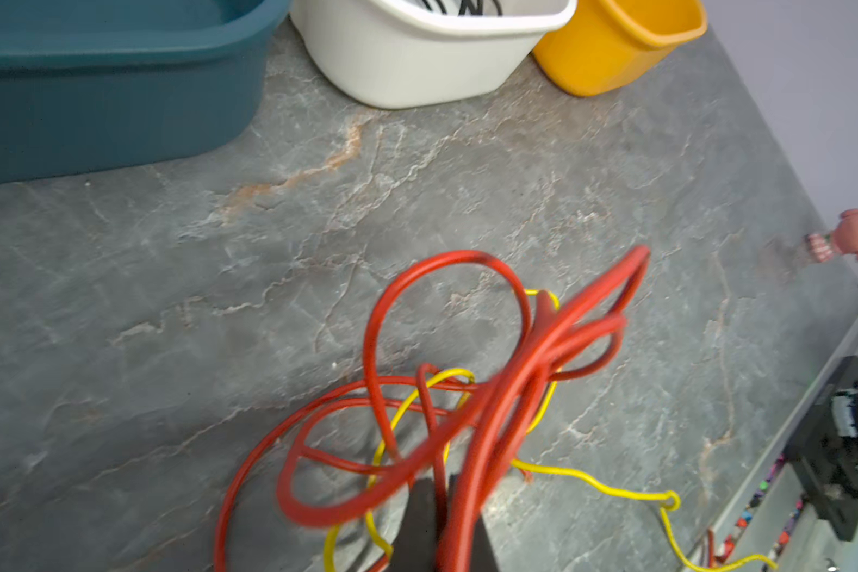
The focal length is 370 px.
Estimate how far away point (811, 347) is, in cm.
35.4
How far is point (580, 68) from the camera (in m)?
0.272
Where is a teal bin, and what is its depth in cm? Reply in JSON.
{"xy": [69, 71], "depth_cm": 9.3}
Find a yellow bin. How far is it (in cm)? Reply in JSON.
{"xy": [595, 60], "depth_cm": 26.4}
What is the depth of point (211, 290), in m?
0.146
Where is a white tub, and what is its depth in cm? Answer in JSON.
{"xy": [402, 55], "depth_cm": 16.8}
